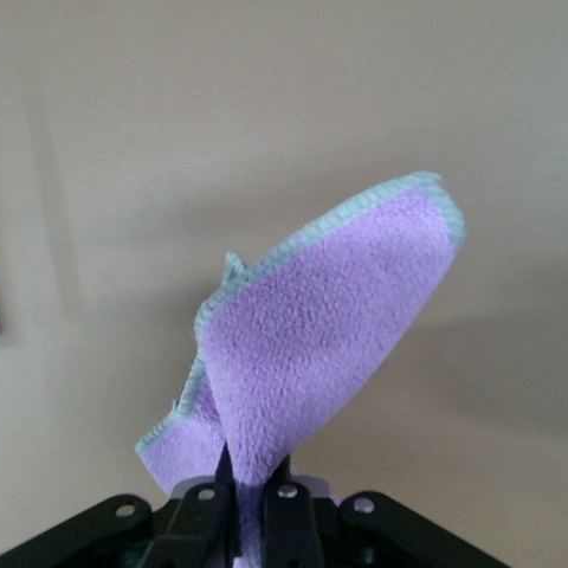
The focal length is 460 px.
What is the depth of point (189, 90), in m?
0.440
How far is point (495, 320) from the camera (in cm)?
37.1
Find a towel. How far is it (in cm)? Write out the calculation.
Pixel: (298, 326)
Endpoints: (216, 292), (362, 385)
Apparent size = sqrt((362 - 216)^2 + (385 - 292)^2) = 173 px
Physical size: about 5.1 cm
Depth = focal length * physical size / apparent size = 460 * 5.1 / 173 = 13.6 cm
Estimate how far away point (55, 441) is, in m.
0.563
